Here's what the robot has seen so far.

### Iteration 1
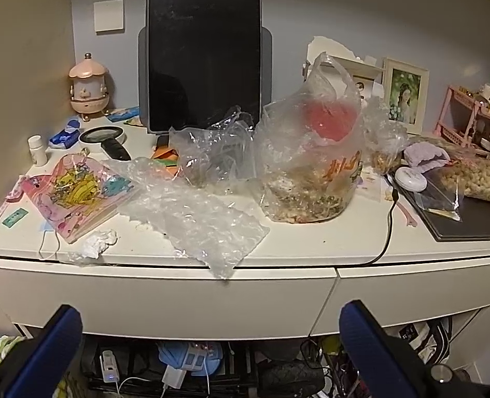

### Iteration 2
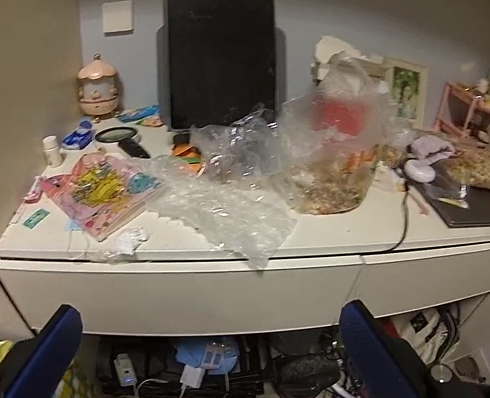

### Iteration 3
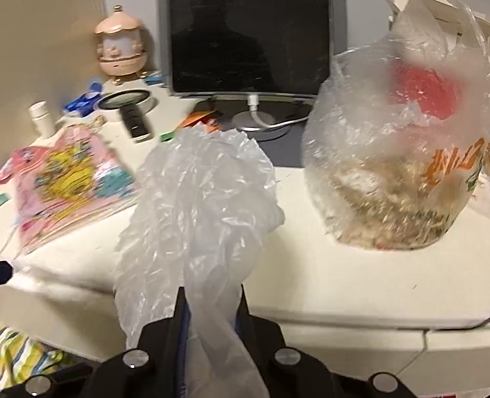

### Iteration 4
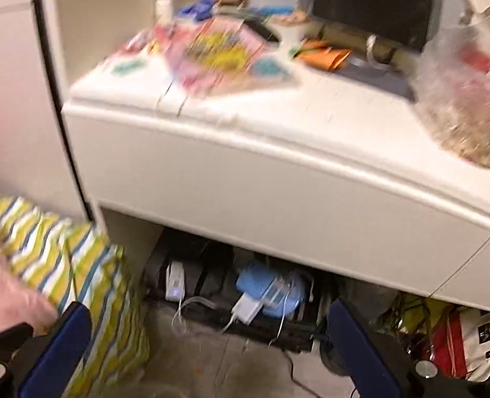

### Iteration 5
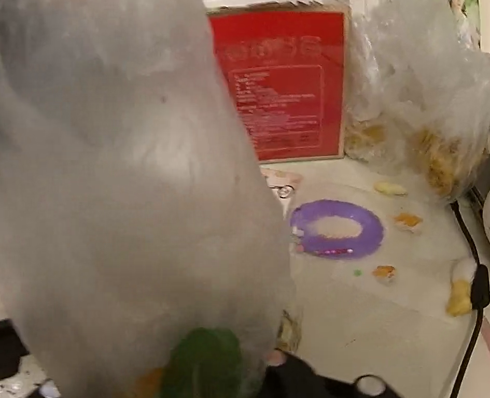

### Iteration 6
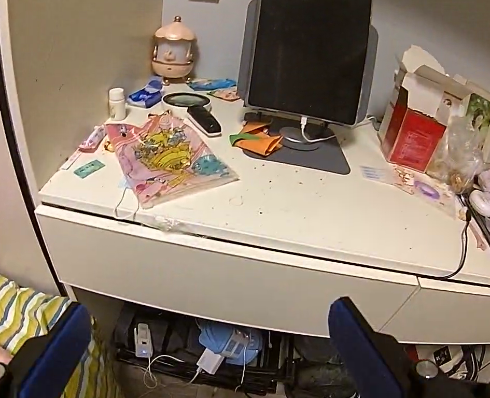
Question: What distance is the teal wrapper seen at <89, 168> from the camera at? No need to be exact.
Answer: The camera is 45 cm from the teal wrapper seen at <89, 168>.

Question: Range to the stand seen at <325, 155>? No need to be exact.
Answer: The stand seen at <325, 155> sits about 61 cm away.

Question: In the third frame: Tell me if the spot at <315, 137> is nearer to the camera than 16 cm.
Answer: no

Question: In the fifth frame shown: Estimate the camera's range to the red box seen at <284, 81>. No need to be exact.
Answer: 21 cm.

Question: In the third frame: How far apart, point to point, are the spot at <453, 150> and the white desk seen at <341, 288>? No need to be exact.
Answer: ~18 cm

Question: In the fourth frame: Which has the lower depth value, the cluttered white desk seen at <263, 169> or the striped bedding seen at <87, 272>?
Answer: The cluttered white desk is closest.

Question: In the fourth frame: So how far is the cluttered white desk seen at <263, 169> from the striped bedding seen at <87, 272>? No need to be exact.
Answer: The distance is about 41 cm.

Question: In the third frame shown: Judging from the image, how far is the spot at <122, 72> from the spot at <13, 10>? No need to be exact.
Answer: Approximately 31 cm.

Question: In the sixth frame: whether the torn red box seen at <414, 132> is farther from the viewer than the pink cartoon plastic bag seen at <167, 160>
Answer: yes

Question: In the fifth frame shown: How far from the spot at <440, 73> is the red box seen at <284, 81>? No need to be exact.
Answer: It's about 11 cm.

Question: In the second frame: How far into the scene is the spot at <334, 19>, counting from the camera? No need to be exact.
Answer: Maybe 80 cm.

